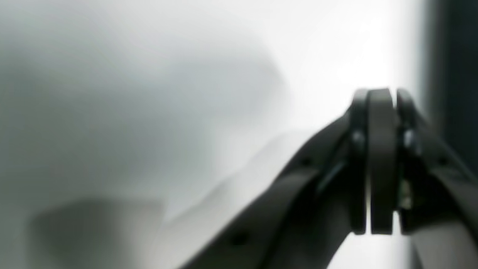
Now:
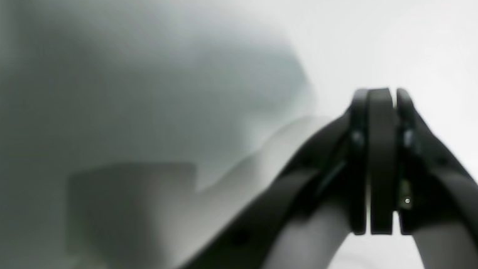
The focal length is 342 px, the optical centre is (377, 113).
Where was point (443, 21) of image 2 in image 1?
[264, 68]
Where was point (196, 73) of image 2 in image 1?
out of view
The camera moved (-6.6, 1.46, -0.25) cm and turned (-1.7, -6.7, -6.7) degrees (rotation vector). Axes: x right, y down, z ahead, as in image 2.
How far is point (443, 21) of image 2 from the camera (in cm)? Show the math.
Match in image 1: (264, 68)
Lens distortion: small
Corrected for the turn = (264, 68) rotated by (1.7, 6.7, 6.7) degrees = (313, 49)
Disparity in x = 313 − 443 = -130 px
Pixels from centre = 313 − 377 = -64 px
Depth = (focal length × move right − pixels from centre × move ahead) ÷ disparity = (342 × (-6.6) − (-64) × (-0.25)) ÷ (-130) = (-2257.2 − 16) ÷ (-130) = -2273.2 ÷ (-130) = 17.5 cm
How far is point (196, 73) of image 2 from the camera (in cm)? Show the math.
Match in image 1: out of view, so can't triangulate
Estimated depth ≈ 16.9 cm
